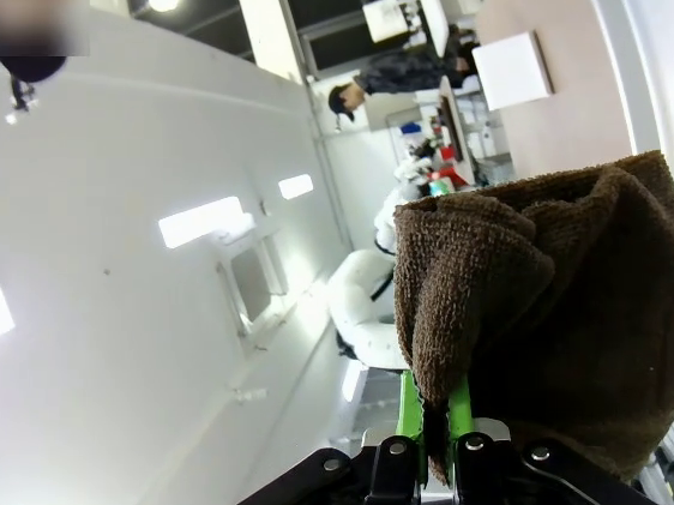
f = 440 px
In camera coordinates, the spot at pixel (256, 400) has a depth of 3.0 metres.
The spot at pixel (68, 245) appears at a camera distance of 1.7 metres.
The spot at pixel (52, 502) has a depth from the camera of 1.3 metres.
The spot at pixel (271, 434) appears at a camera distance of 3.0 metres.
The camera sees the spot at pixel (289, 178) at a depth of 4.7 metres.
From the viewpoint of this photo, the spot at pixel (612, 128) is 0.4 metres away.
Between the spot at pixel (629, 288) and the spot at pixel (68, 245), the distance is 2.1 metres.
